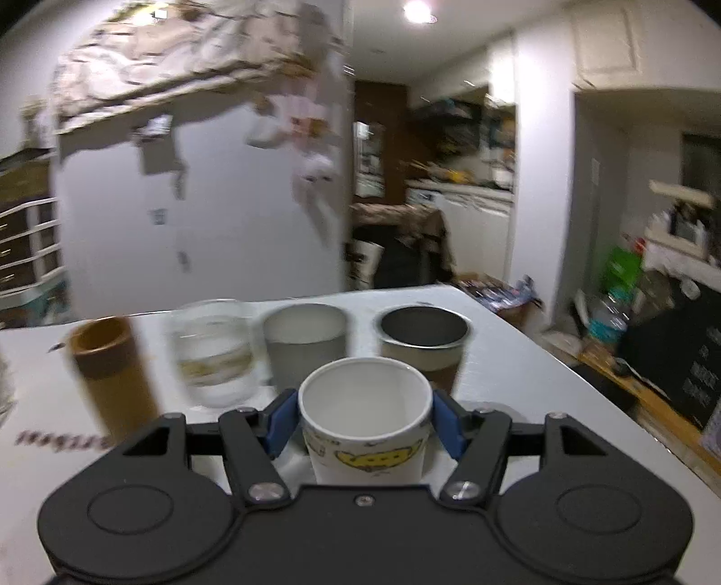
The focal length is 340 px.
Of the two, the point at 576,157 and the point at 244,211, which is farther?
the point at 576,157

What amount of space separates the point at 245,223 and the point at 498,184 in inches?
62.11

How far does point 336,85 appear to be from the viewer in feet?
3.148

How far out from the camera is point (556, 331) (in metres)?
1.551

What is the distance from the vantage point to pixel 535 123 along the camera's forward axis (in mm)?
1390

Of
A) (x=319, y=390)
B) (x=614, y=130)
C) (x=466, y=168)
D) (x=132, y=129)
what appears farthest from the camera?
(x=466, y=168)

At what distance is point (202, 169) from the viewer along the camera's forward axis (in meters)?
0.956

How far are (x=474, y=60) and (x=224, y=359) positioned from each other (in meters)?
2.530

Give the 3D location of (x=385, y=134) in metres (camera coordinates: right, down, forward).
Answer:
(0.177, -1.777, 3.004)

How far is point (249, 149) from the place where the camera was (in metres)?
0.974

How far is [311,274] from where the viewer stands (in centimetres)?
120.4

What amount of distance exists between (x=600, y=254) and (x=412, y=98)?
2.396m

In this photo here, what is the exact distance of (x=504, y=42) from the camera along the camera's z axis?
138.1cm

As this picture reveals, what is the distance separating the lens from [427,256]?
1.368 metres

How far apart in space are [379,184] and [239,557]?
3.423 metres

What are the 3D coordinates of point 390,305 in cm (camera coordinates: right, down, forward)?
(3.7, -1.2, 57.2)

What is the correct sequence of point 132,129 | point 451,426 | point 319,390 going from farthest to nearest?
point 132,129 > point 319,390 > point 451,426

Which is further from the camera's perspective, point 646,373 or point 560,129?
point 560,129

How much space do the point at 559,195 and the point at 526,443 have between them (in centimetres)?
165.4

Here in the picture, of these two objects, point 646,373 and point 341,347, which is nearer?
point 341,347

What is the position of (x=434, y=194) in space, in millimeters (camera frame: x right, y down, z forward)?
(553, -984, 2638)

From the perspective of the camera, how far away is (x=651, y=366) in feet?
3.242

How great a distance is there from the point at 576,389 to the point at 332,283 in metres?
0.991
